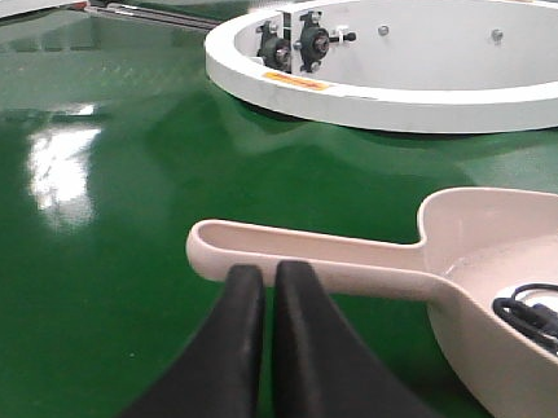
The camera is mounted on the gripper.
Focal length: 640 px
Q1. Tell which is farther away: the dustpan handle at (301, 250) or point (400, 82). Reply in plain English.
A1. For the dustpan handle at (301, 250) versus point (400, 82), the deeper object is point (400, 82).

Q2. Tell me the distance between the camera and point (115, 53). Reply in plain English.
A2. From where the picture was taken, point (115, 53) is about 944 mm away.

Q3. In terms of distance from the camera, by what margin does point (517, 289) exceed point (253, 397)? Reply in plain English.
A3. The additional distance from the camera to point (517, 289), beyond point (253, 397), is 327 mm.

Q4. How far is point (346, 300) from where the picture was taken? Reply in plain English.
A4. The camera depth at point (346, 300) is 404 mm.

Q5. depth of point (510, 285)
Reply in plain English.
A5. Along the camera's viewing axis, point (510, 285) is 412 mm out.

